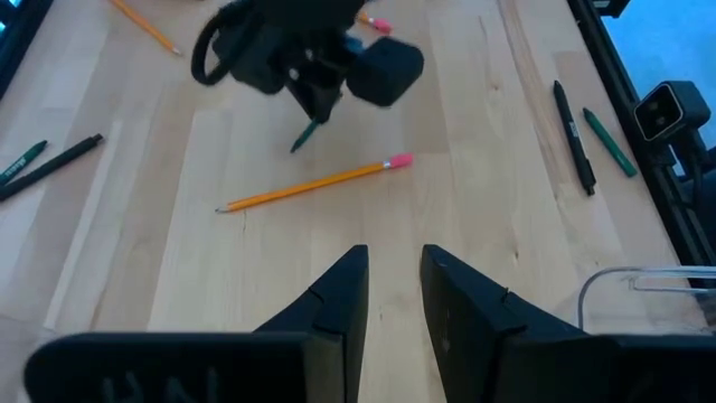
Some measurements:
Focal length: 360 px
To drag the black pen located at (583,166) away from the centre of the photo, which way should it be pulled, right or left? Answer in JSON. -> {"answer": "right"}
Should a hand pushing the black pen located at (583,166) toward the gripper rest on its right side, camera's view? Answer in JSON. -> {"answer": "yes"}
